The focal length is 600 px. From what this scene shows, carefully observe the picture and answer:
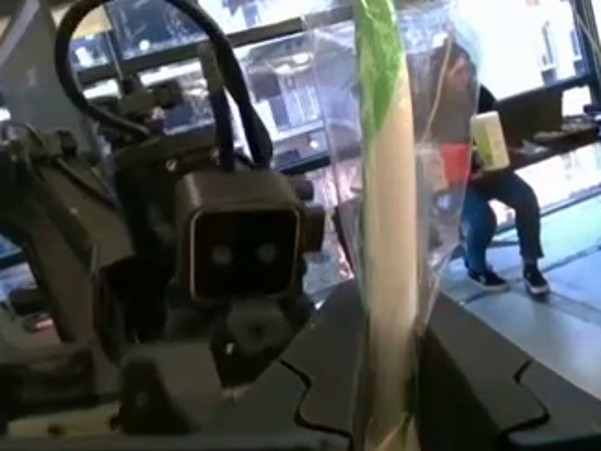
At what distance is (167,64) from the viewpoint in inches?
138.57

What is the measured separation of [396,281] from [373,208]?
0.01 meters

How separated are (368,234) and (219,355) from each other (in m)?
0.17

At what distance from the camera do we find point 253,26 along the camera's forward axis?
3513 millimetres

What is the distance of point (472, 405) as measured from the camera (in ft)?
0.22

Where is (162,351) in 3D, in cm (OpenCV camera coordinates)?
(-4.7, 4.3, 21.0)

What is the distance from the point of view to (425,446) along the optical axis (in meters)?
0.09

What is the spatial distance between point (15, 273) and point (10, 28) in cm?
271.1

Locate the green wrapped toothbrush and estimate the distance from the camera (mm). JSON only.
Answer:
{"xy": [377, 147], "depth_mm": 85}

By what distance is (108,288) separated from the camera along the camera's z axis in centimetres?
33.2

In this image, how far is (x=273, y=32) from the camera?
139.11 inches

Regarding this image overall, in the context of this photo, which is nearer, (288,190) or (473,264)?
(288,190)

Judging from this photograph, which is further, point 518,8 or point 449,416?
point 518,8

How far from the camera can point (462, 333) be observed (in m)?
0.08

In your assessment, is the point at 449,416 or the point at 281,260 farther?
the point at 281,260

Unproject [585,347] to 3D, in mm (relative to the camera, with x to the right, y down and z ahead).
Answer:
(1167, 501, 2404)

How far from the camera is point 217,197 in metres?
0.24

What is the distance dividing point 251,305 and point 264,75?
137.45 inches
